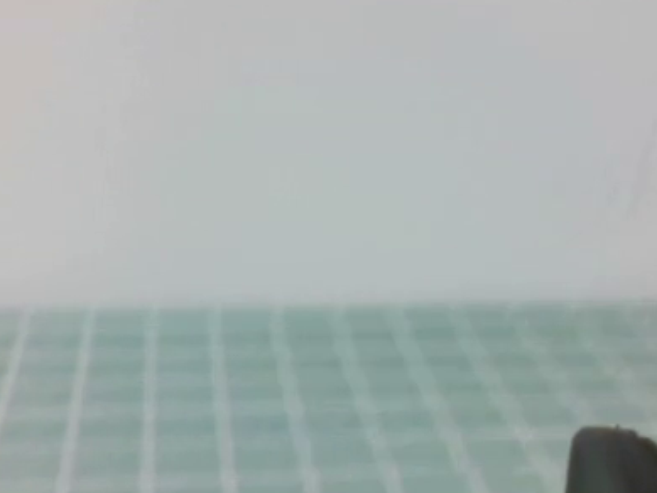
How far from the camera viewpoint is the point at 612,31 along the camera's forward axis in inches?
24.82

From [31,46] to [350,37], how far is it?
184 millimetres

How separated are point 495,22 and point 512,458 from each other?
0.26m

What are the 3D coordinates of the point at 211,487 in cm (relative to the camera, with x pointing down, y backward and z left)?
(11.9, -49.8, 5.7)

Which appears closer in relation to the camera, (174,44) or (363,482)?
(363,482)

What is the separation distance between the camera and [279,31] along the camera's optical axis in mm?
603

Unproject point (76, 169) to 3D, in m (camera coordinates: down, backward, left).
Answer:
(-0.047, -0.620, 0.153)

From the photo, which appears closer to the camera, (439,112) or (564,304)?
(439,112)

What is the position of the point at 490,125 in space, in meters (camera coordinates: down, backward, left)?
(-0.074, -0.644, -0.099)

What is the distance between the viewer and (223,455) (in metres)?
0.52

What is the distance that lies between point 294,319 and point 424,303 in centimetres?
9.2

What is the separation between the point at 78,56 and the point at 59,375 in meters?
0.19

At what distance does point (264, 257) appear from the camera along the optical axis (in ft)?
2.17

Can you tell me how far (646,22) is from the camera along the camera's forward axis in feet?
2.07

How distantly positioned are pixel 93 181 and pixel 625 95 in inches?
12.98

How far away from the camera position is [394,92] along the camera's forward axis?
0.63m

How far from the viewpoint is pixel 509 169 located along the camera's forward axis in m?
0.66

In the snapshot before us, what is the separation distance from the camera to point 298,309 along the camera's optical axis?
26.93 inches

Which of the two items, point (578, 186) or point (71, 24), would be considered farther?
point (578, 186)

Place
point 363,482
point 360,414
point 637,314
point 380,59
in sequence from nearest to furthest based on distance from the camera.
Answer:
point 363,482
point 360,414
point 380,59
point 637,314

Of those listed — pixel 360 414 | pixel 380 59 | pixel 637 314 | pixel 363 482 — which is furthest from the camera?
pixel 637 314

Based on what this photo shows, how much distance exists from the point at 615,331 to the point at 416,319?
0.420 ft

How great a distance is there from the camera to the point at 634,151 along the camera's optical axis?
66.4cm
